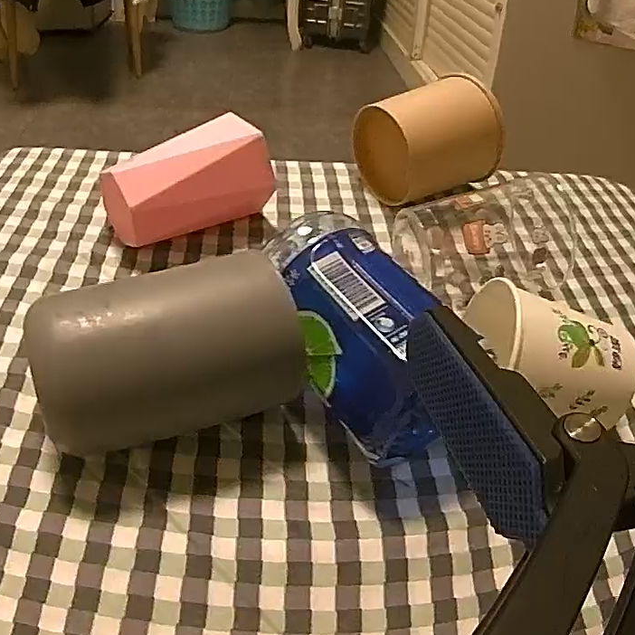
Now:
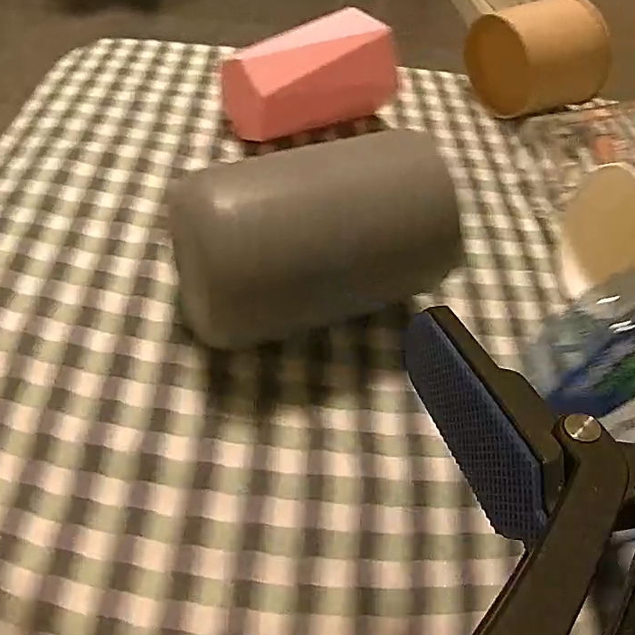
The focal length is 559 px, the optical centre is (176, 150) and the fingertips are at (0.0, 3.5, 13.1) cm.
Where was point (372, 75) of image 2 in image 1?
[241, 181]
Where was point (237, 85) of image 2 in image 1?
[112, 197]
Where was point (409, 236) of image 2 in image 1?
[238, 359]
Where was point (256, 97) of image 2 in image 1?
[126, 209]
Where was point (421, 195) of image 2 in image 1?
[250, 319]
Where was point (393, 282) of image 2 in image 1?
[222, 404]
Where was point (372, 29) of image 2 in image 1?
[242, 135]
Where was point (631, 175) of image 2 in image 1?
[494, 277]
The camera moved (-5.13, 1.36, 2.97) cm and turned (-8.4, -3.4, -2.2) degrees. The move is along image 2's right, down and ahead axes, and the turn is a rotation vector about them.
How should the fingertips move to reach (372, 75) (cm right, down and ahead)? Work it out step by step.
In image 1: (241, 181)
Lens distortion: too large to triangulate
Depth by eye ≈ 30.8 cm
Right of the camera ≈ 11.3 cm
Down from the camera ≈ -4.4 cm
From the fingertips = (right, down, depth) - fingertips = (11.3, -4.4, 30.8) - (0.0, 3.5, 13.1) = (11.3, -7.9, 17.7) cm
Is that point where the fingertips would close? no
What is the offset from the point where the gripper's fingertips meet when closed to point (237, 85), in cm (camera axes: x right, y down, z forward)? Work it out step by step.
In image 1: (112, 197)
Lens distortion: small
With the camera's turn undone = (112, 197) rotated by (8.4, 3.4, 2.2) degrees = (145, 113)
Parallax in x = 145 - 237 = -92 px
Pixels from centre = 145 - 176 = -31 px
Depth = (focal length × move right - pixels from centre × move ahead) / parallax = (559 × (-5.13) - (-31) × 2.97) / (-92) = (-2867.67 - (-92.07)) / (-92) = -2775.6 / (-92) = 30.2 cm
Right of the camera = (x - centre x) × depth / focal length = (237 - 176) × 30.2 / 559 = 3.3 cm
Down from the camera = (y - centre y) × depth / focal length = (85 - 150) × 30.2 / 559 = -3.5 cm
From the fingertips = (right, down, depth) - fingertips = (3.3, -3.5, 30.2) - (0.0, 3.5, 13.1) = (3.3, -7.0, 17.1) cm
Is that point where the fingertips would close? no
